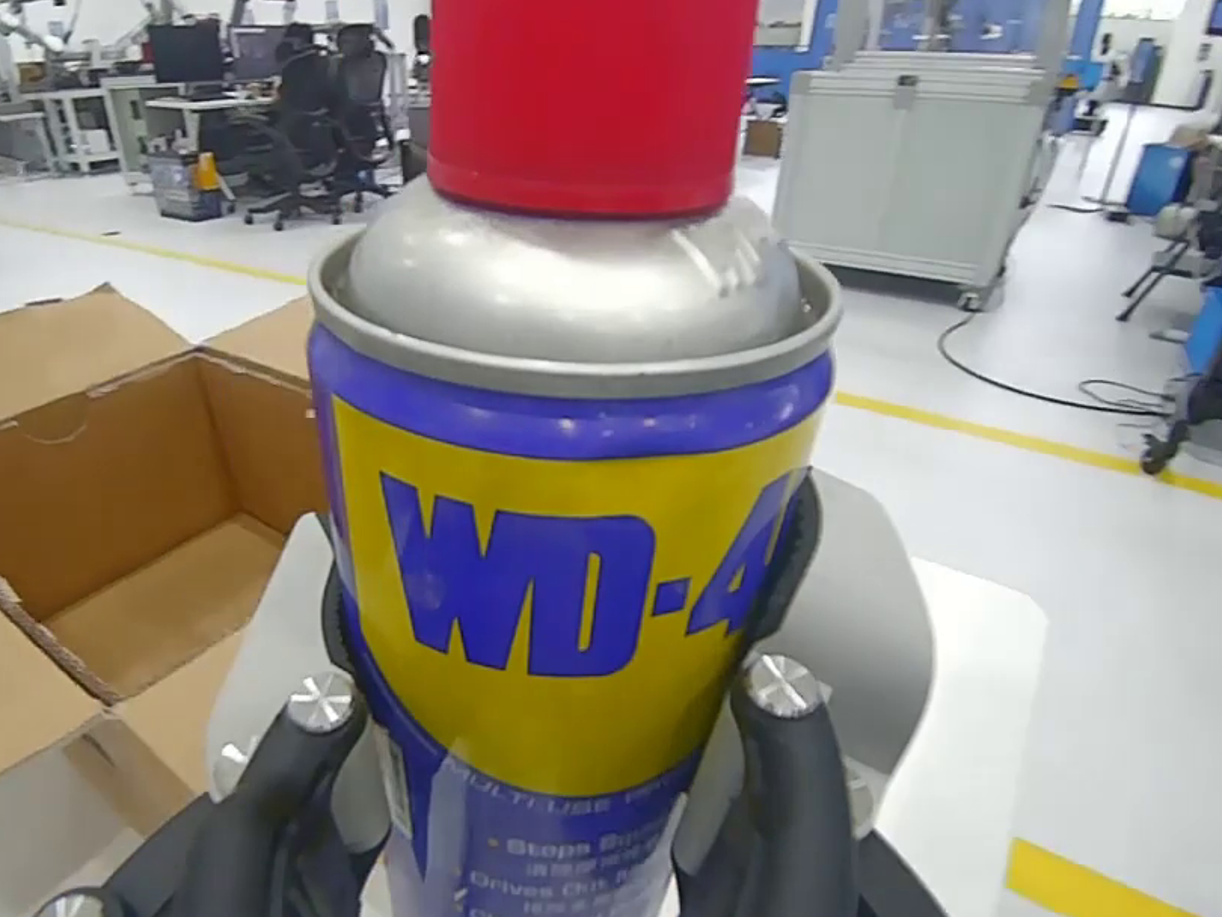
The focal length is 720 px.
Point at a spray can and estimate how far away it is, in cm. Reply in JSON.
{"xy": [571, 359], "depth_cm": 6.8}
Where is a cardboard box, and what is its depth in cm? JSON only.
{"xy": [47, 552], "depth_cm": 51.7}
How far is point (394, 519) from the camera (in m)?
0.080
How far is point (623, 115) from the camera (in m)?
0.065
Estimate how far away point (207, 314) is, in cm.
279.9
